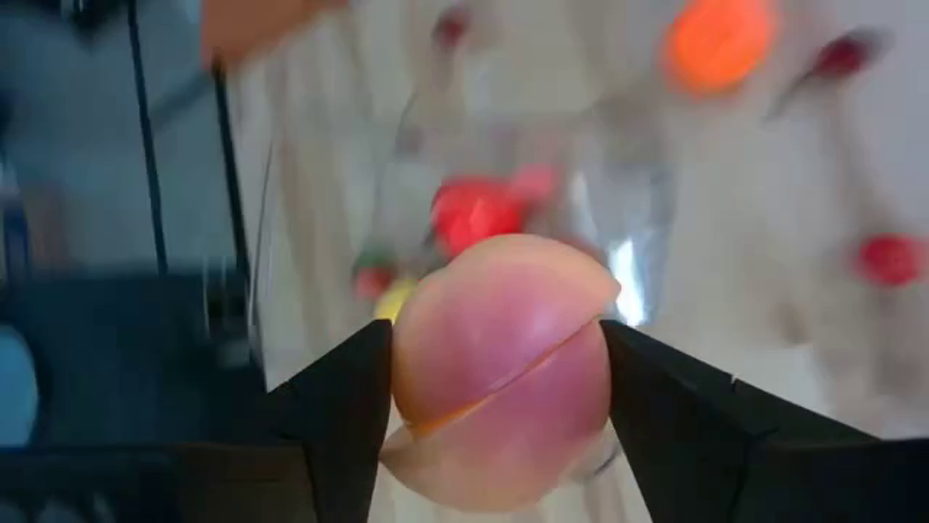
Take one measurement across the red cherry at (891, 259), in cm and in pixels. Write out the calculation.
Physical size ≈ 2.4 cm
Edges: (891, 236), (891, 285)
Size in pixels = 285 − 236 = 49 px
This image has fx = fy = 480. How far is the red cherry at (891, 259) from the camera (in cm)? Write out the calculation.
Depth = focal length × physical size ÷ size in pixels = 480 × 2.4 ÷ 49 = 23.5 cm
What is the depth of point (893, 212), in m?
0.238
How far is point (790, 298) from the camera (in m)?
0.260
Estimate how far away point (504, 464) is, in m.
0.086
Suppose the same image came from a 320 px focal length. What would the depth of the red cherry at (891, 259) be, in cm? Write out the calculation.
Depth = focal length × physical size ÷ size in pixels = 320 × 2.4 ÷ 49 = 15.7 cm
